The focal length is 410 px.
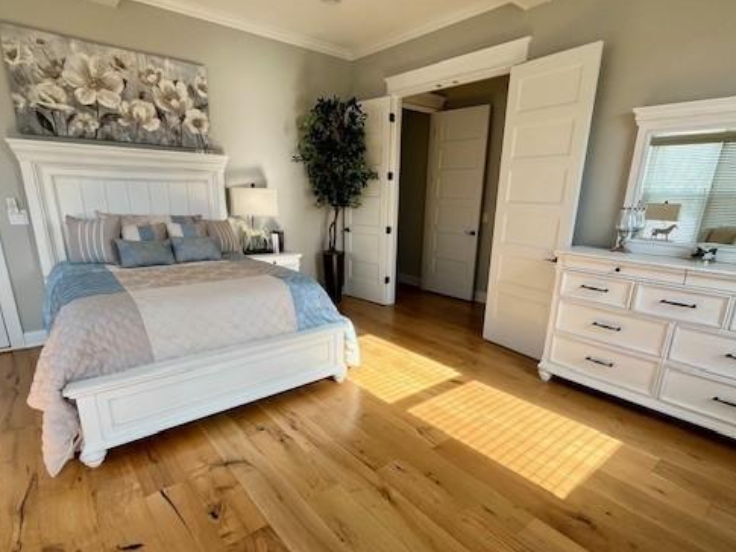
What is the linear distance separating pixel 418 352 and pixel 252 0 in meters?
3.33

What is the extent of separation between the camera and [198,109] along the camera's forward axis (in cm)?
395

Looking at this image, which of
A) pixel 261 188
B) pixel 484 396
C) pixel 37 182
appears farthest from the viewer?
pixel 261 188

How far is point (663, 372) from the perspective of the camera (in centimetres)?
231

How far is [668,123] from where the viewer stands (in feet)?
8.37

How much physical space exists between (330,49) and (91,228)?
3.14 m

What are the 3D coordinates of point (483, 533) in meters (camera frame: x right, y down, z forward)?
(0.46, 1.03, 1.53)

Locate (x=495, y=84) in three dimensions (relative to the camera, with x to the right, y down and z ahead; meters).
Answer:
(1.45, -2.14, 4.77)

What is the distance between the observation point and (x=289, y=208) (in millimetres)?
4768

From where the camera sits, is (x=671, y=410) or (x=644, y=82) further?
(x=644, y=82)

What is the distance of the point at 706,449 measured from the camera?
2093 millimetres

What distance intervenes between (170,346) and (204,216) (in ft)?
7.26

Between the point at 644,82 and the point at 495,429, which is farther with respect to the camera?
the point at 644,82

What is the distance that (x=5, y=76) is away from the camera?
3.14 m

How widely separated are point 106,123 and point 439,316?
354 cm

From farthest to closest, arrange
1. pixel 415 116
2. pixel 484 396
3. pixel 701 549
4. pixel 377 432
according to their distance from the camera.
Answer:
pixel 415 116, pixel 484 396, pixel 377 432, pixel 701 549

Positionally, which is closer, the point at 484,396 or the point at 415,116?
the point at 484,396

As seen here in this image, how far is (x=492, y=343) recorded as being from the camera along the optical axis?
3.63m

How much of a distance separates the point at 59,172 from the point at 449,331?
3.55 m

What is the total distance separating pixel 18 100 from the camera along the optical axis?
10.5 feet

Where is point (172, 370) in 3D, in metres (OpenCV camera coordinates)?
(-0.99, 0.49, 2.06)

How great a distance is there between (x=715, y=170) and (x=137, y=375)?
340 centimetres

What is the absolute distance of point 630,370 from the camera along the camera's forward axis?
2.45m
